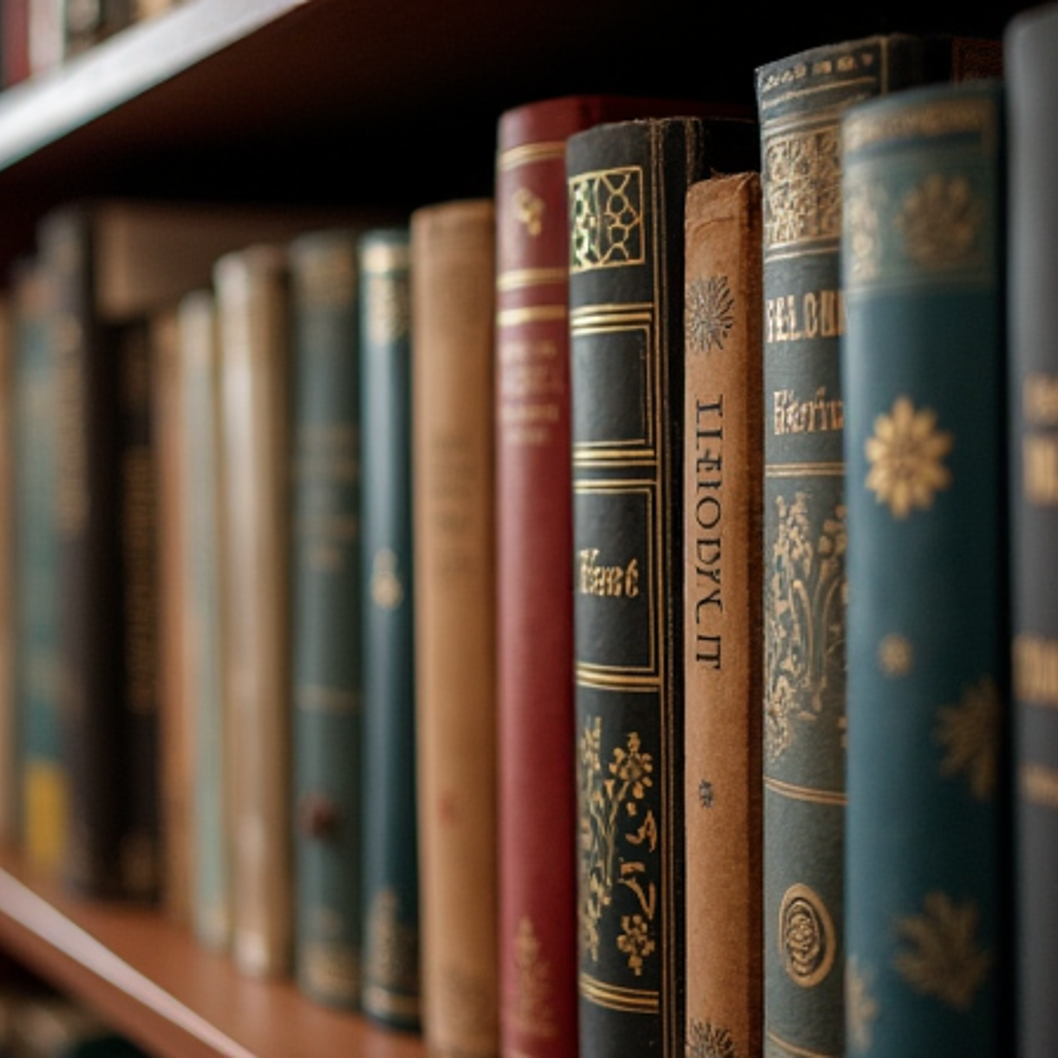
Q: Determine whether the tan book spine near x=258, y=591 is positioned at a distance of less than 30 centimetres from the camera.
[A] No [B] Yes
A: [A]
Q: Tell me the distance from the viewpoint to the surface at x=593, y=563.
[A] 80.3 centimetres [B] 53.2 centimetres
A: [B]
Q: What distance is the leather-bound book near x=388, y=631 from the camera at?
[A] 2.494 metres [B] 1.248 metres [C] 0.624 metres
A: [C]
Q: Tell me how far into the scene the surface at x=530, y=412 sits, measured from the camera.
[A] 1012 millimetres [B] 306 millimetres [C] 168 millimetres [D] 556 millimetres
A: [D]
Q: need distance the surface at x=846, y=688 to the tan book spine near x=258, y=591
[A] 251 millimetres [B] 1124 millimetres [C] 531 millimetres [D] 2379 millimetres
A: [A]
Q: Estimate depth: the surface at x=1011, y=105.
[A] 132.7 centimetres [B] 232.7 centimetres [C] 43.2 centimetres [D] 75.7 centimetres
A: [C]
